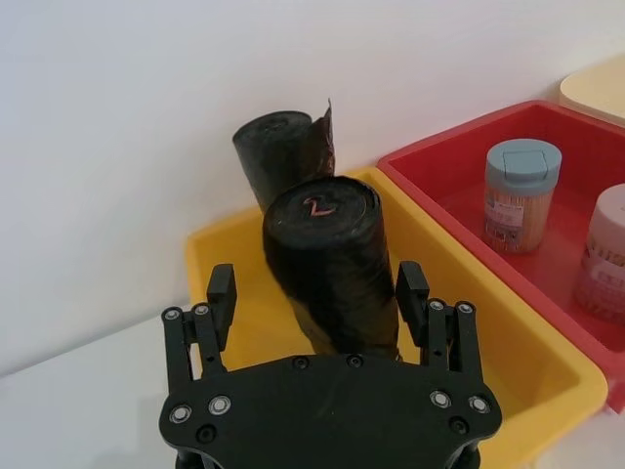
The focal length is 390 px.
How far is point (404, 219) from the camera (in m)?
0.289
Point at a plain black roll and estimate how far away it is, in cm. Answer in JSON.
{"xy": [324, 239], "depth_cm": 13.5}
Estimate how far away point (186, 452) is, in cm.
9.6
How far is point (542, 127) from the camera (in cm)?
35.5
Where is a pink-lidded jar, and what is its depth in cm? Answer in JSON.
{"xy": [600, 292], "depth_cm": 24.0}
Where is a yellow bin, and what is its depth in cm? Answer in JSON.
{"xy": [545, 385], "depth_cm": 19.3}
